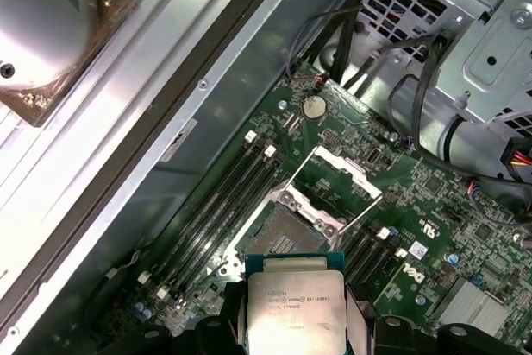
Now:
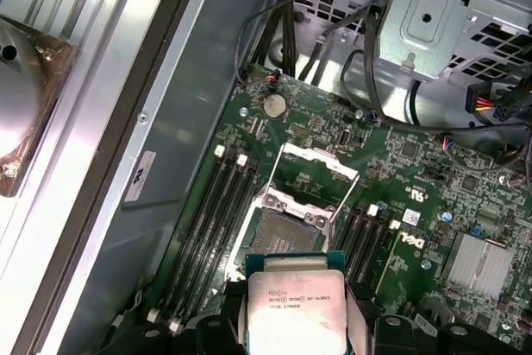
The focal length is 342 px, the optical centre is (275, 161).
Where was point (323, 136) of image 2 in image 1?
[353, 148]
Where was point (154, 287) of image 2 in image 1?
[152, 250]
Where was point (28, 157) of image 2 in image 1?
[63, 93]
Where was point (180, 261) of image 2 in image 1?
[183, 232]
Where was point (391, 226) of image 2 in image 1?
[398, 254]
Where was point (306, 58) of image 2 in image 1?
[355, 69]
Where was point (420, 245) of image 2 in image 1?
[419, 280]
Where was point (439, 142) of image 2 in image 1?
[465, 184]
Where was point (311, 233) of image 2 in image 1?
[317, 240]
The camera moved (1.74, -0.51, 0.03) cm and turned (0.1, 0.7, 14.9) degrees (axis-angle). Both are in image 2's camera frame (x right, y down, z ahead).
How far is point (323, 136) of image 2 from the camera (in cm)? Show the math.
Same point in image 1: (353, 148)
Lens distortion: small
With the camera's turn undone = (353, 148) rotated by (-0.1, -0.7, -14.9) degrees = (343, 130)
Disparity in x = 343 − 323 = 20 px
Pixels from centre = 343 − 275 = 68 px
Depth = (focal length × move right − pixels from centre × move ahead) ÷ disparity = (342 × 1.74 − 68 × 0.03) ÷ 20 = (595.08 − 2.04) ÷ 20 = 593.04 ÷ 20 = 29.7 cm
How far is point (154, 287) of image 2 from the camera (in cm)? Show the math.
Same point in image 1: (152, 250)
Lens distortion: small
With the camera's turn undone = (152, 250) rotated by (-0.1, -0.7, -14.9) degrees = (175, 280)
Disparity in x = 175 − 154 = 21 px
Pixels from centre = 175 − 275 = -100 px
Depth = (focal length × move right − pixels from centre × move ahead) ÷ disparity = (342 × 1.74 − (-100) × 0.03) ÷ 21 = (595.08 − (-3)) ÷ 21 = 598.08 ÷ 21 = 28.5 cm
